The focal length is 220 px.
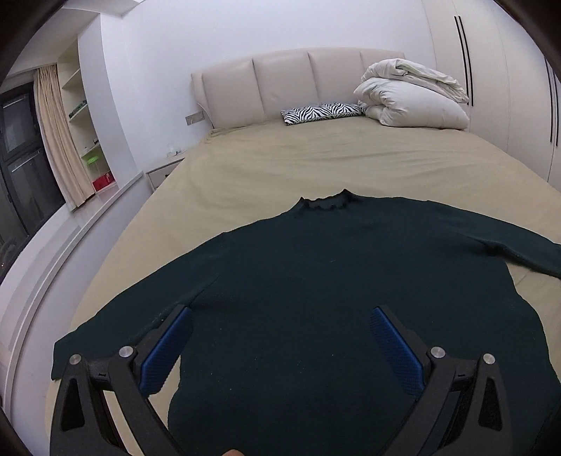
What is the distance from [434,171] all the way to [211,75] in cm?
195.2

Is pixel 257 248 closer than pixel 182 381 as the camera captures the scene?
No

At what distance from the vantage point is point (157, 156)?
1.858m

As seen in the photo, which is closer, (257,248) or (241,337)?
(241,337)

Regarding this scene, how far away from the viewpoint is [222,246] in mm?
393

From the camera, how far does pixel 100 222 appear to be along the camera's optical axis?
112.0 cm

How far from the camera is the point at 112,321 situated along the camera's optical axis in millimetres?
289

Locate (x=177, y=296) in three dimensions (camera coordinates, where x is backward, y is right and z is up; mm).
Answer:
(-319, -173, -92)

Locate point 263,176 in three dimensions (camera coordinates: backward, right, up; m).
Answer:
(-0.654, -0.060, 0.199)

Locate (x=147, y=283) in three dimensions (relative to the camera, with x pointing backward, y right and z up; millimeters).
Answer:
(-358, -264, -84)

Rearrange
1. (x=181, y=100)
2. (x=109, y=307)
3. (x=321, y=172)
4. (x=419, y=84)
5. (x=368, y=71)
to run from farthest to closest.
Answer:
1. (x=181, y=100)
2. (x=368, y=71)
3. (x=419, y=84)
4. (x=321, y=172)
5. (x=109, y=307)

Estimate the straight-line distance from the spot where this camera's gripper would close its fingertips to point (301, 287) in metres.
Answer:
0.158

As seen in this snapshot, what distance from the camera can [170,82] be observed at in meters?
1.466

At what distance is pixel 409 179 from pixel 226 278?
1.729ft

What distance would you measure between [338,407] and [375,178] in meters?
0.544

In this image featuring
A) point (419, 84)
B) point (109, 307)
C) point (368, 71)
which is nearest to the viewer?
point (109, 307)

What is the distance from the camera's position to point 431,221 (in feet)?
1.148

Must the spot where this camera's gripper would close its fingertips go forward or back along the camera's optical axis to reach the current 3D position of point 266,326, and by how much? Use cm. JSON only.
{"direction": "forward", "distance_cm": 11.8}

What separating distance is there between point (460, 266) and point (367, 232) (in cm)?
17.9

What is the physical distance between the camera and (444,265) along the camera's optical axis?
0.267 m

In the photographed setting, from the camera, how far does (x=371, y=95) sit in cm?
107.6

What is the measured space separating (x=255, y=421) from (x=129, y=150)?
87.96 inches

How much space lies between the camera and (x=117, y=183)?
160.5 centimetres

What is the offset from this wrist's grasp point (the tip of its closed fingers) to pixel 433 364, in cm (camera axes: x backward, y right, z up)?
(7.1, 6.0, -1.5)

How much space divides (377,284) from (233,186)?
1.696 ft

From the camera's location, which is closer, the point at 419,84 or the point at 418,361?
the point at 418,361

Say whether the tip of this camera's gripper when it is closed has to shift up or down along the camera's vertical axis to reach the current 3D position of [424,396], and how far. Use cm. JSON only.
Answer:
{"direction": "down", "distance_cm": 1.9}
